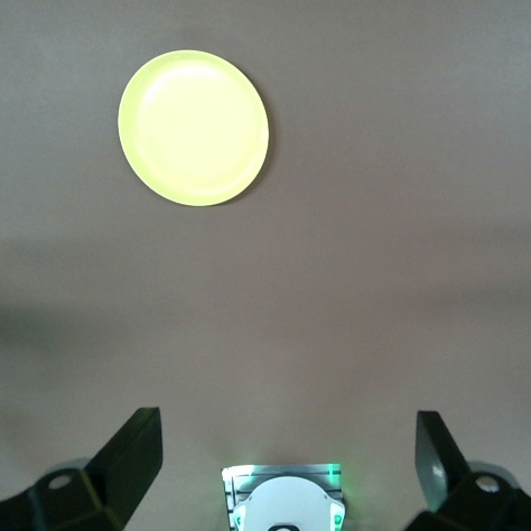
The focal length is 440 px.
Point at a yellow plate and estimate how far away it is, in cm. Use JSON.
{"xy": [193, 127], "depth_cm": 54.9}
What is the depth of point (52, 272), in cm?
61.0
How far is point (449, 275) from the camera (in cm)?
61.6
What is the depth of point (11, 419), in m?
0.684
